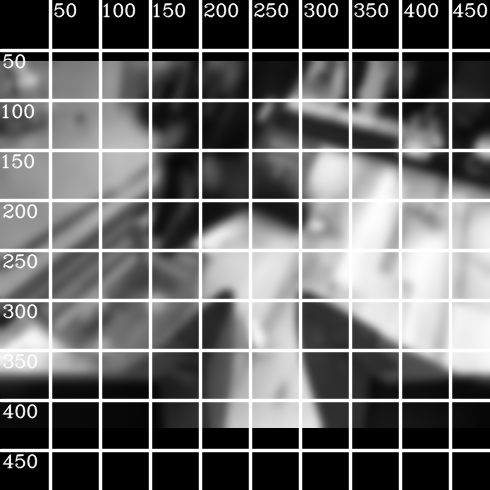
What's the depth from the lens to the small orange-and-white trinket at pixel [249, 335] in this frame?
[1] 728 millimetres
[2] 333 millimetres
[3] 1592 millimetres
[2]
